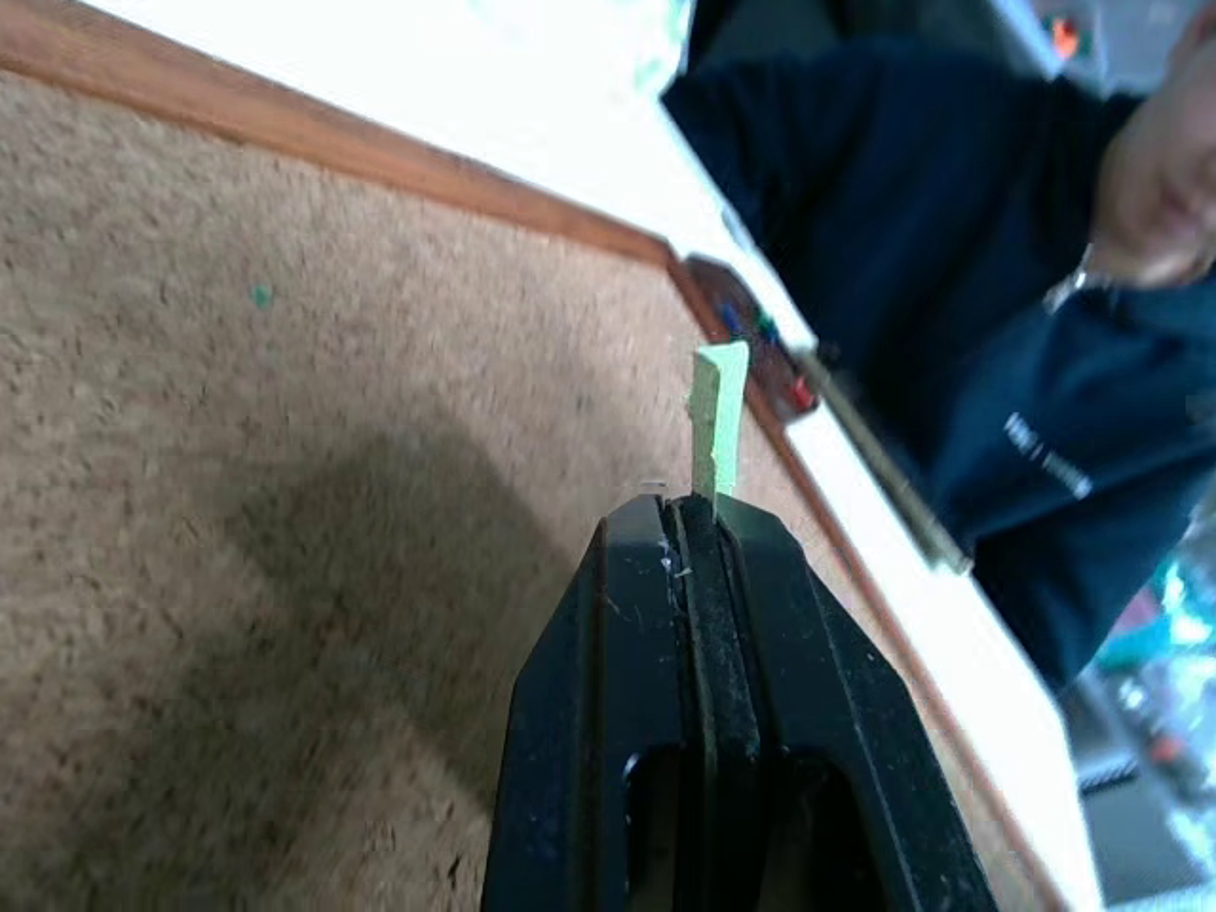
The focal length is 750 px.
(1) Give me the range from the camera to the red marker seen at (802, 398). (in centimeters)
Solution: 37.9
